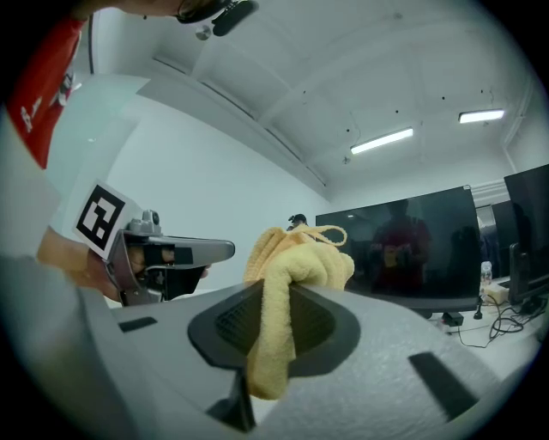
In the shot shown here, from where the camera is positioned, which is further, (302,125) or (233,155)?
(302,125)

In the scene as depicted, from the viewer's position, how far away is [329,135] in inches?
99.21

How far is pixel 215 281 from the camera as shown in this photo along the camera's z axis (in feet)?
3.96

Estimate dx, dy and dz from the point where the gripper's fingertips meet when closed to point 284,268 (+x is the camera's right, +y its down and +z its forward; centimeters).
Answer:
(1.4, -1.2, -0.9)

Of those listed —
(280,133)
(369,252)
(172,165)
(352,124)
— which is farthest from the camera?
(280,133)

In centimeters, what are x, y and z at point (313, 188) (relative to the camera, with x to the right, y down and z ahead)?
(110.3, -79.1, 360.1)

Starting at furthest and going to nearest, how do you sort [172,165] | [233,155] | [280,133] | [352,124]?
[280,133] > [352,124] > [233,155] > [172,165]

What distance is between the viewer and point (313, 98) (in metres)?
1.81

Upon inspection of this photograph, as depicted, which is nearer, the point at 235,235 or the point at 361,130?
the point at 235,235

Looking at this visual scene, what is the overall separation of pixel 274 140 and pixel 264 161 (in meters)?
0.91

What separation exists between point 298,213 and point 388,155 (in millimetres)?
2775

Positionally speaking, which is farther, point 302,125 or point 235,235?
point 302,125

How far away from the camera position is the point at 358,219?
0.46 m

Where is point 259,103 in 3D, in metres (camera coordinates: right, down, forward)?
(-0.316, -2.263, 2.114)

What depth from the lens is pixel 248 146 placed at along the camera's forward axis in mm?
2302

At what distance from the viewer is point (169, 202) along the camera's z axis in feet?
3.52

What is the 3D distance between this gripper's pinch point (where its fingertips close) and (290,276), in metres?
0.02

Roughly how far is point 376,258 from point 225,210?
146.4 cm

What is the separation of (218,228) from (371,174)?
12.754 feet

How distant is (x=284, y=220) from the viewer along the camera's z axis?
7.071ft

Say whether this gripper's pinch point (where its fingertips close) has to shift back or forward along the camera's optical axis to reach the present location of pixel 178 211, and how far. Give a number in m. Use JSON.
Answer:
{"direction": "forward", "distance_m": 1.020}

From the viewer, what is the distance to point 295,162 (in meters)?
3.16

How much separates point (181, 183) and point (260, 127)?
6.718 ft

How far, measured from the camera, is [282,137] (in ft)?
9.16

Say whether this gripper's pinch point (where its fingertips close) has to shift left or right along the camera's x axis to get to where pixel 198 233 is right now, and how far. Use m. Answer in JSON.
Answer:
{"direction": "left", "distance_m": 0.791}

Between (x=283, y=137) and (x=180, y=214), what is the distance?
2755mm

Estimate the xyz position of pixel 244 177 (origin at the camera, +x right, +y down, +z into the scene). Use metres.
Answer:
(-0.427, -0.544, 1.758)
